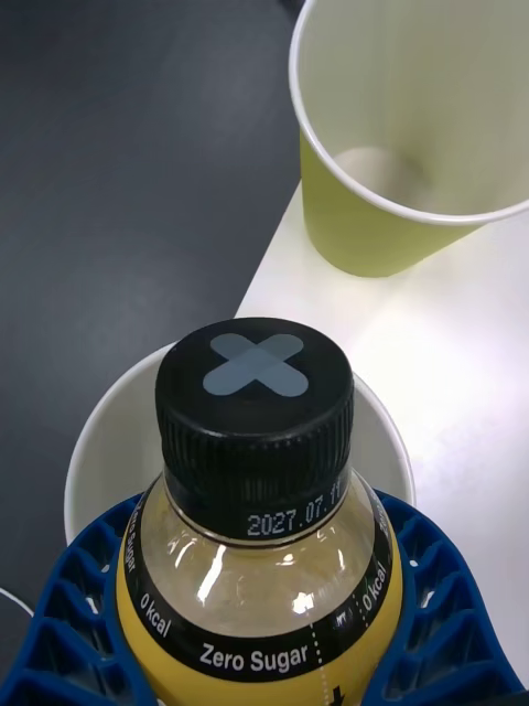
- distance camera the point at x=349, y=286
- Around 49.6 centimetres.
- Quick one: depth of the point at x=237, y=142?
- Around 51.9 centimetres.
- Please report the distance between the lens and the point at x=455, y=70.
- Around 37.4 centimetres.
